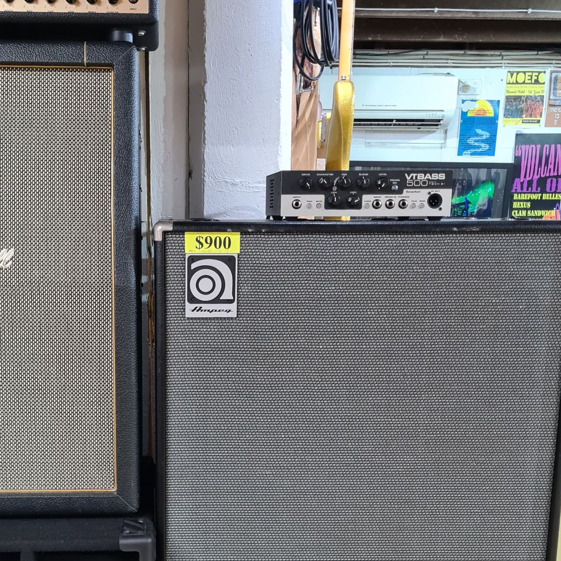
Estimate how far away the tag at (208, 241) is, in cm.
130.1
